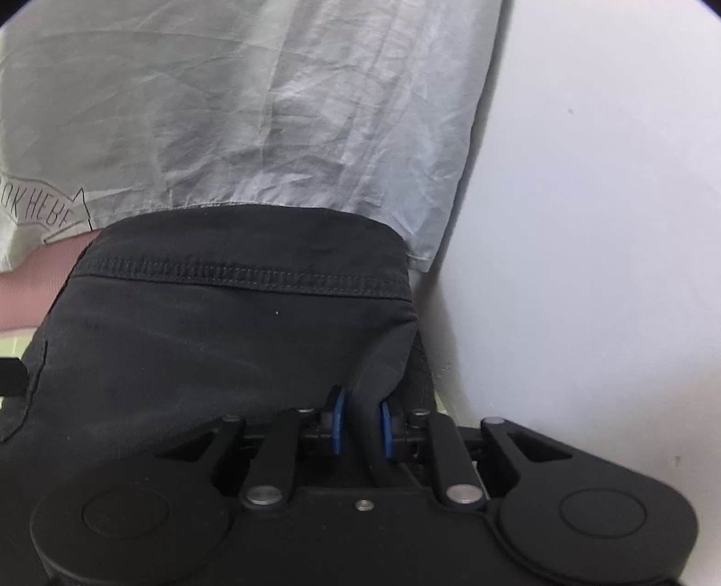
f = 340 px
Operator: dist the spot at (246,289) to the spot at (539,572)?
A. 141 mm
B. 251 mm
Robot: A
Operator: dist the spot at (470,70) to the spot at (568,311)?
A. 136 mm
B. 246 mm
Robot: A
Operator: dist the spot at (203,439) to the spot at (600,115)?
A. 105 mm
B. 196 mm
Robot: B
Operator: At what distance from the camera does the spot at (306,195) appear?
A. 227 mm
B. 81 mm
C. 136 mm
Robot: A
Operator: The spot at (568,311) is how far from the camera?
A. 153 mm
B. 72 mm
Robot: A
